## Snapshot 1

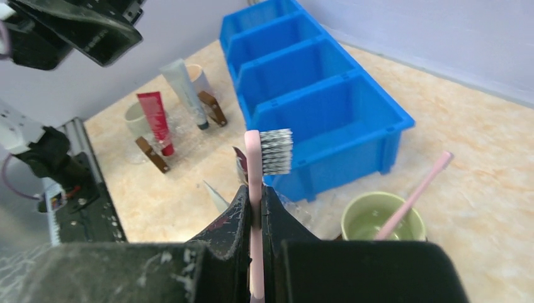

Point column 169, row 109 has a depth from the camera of 30.0 inches.
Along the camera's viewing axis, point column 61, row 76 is 31.2 inches out.
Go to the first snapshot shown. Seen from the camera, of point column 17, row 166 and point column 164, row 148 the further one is point column 17, row 166.
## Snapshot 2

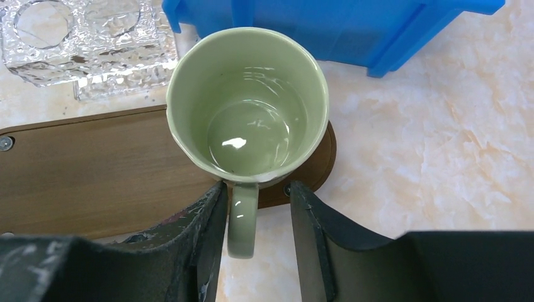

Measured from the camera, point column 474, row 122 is 10.9 inches away.
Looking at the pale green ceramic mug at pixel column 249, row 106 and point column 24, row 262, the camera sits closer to point column 24, row 262.
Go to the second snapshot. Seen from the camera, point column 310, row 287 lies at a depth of 3.7 inches.
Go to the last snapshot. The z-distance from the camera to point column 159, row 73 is 10.5 inches.
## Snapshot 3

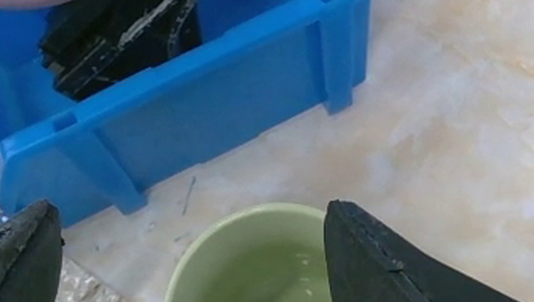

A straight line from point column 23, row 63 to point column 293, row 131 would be 7.5 inches long.
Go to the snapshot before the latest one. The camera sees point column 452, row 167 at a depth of 10.4 inches.
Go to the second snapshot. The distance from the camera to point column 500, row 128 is 10.9 inches.
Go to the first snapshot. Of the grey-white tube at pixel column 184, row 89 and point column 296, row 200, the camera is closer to point column 296, row 200.
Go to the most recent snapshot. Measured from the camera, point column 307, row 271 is 12.9 inches away.
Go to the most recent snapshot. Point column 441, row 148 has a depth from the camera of 15.5 inches.
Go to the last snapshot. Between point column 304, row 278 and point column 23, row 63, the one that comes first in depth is point column 304, row 278.
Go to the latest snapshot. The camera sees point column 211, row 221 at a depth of 15.4 inches.
